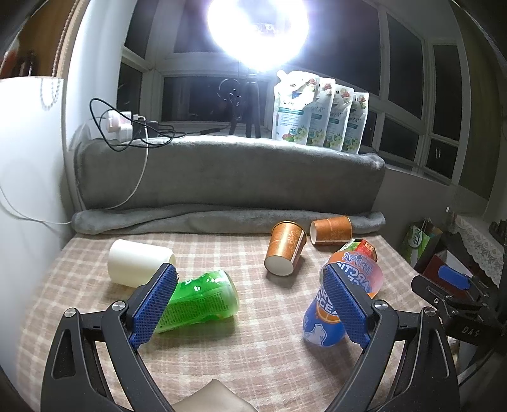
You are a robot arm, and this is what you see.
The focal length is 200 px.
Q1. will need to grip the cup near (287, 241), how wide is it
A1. Around 2.3 inches

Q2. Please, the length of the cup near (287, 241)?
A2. Around 4.0 inches

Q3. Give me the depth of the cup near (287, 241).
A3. Around 12.9 inches

